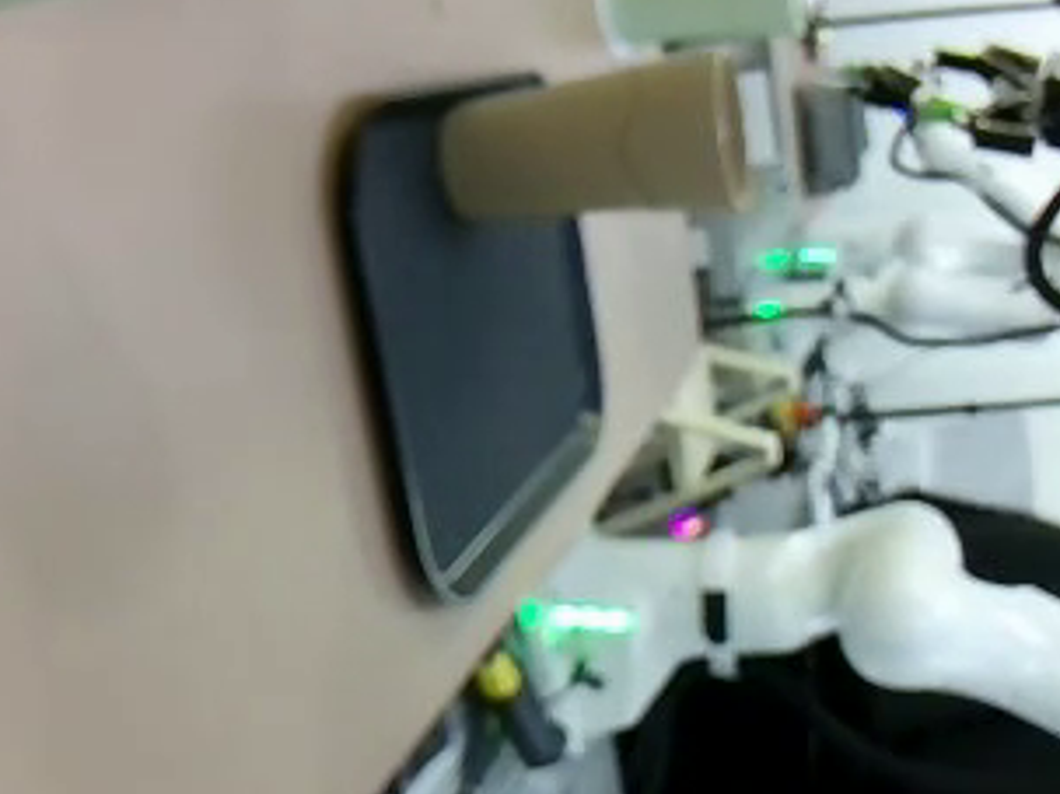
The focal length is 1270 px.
the brown cup at (x=641, y=138) physical width:
2.4 inches
the brown cup at (x=641, y=138) z distance from camera:
21.9 inches
